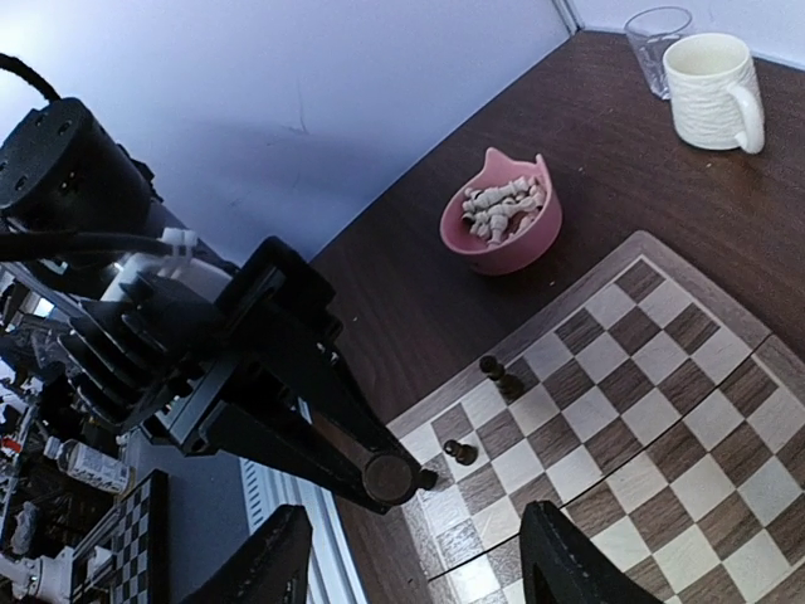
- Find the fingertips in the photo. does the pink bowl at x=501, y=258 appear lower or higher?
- Higher.
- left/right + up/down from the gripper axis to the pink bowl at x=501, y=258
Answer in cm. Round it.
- Right by 8 centimetres, then down by 4 centimetres.
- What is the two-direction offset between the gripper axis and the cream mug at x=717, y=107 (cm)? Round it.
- Right by 28 centimetres, then up by 13 centimetres.
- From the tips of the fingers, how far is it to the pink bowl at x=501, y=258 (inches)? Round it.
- 13 inches.
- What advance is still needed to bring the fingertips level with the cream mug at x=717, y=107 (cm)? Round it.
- 27 centimetres.
